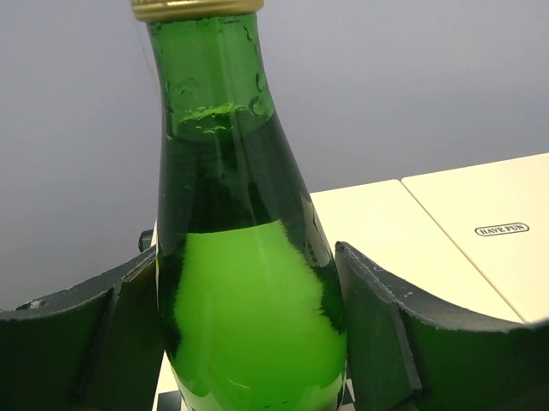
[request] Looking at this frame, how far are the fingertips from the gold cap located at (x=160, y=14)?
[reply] 10.0 cm
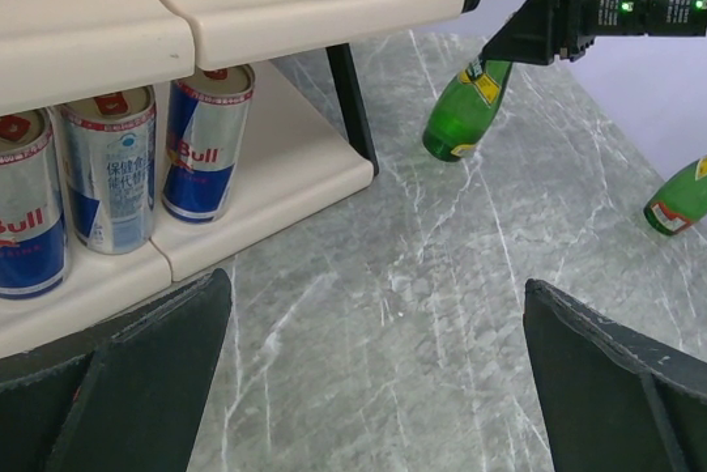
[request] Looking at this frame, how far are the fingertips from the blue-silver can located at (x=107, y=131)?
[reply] 21.7 cm
